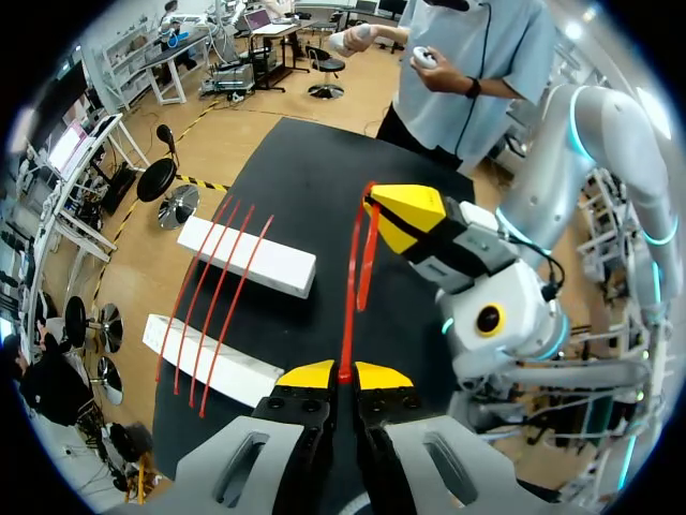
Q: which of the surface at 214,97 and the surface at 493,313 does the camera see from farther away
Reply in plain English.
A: Comparing the surface at 214,97 with the surface at 493,313, the object at greater depth is the surface at 214,97.
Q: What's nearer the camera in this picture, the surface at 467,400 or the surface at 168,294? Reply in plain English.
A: The nearer to the camera, of the surface at 467,400 and the surface at 168,294, is the surface at 467,400.
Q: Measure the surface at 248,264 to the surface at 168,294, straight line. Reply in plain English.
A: Measured point to point, the surface at 248,264 and the surface at 168,294 are 125.4 cm apart.
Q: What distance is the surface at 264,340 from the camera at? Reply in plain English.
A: Measured from the camera, the surface at 264,340 is 42.8 cm away.
